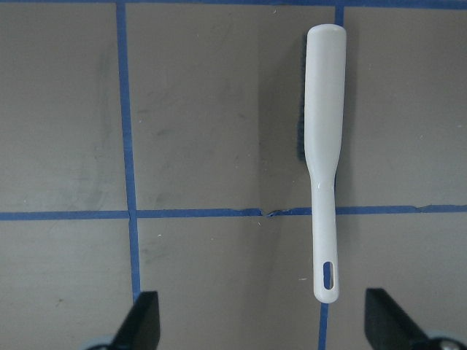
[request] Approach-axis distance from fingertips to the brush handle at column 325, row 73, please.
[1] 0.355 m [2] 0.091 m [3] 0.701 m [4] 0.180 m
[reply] 4
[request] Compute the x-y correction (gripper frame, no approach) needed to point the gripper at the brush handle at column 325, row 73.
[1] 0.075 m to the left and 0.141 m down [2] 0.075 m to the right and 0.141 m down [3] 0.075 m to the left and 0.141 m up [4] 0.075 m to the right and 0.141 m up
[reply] 4
